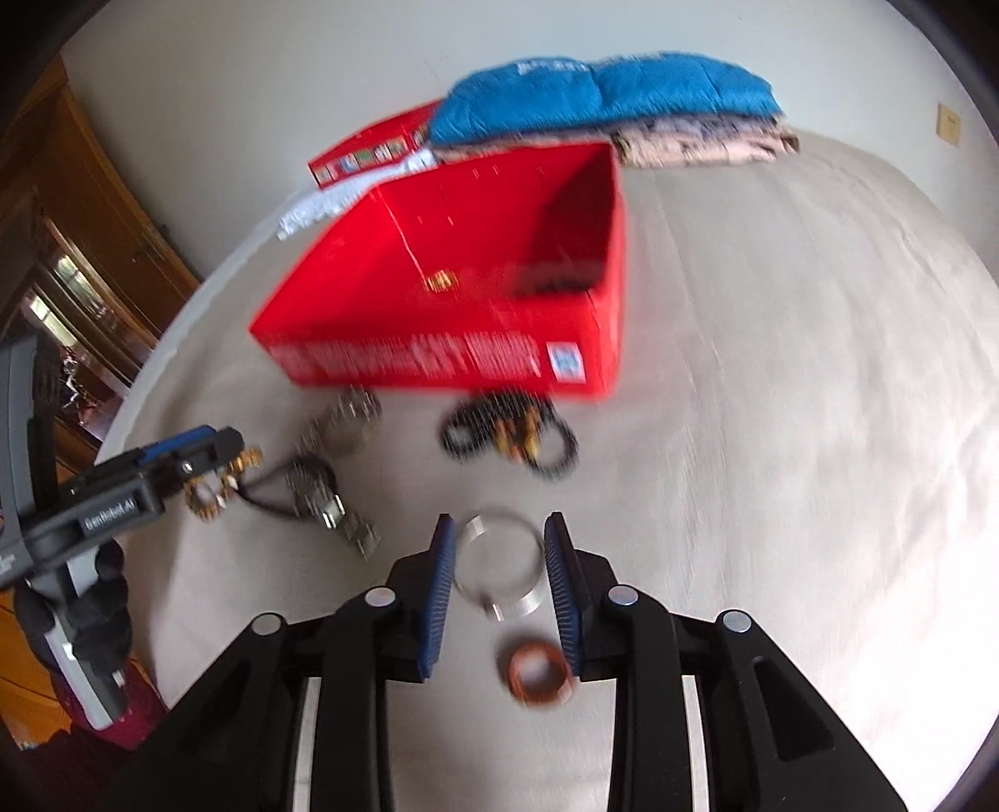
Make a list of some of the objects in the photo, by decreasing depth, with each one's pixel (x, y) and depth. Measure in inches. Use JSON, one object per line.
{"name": "red cardboard box", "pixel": [387, 141], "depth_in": 18.6}
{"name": "folded patterned fabric", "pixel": [662, 142], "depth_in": 12.6}
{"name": "red cardboard box", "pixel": [506, 269], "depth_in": 11.4}
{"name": "silver bracelet", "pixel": [344, 427], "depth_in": 9.6}
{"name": "silver bracelet", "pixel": [313, 488], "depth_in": 8.4}
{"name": "black beaded bracelet", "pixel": [512, 421], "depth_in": 7.9}
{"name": "silver bangle bracelet", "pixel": [522, 603], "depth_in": 6.2}
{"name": "reddish brown ring", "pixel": [552, 654], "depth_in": 5.5}

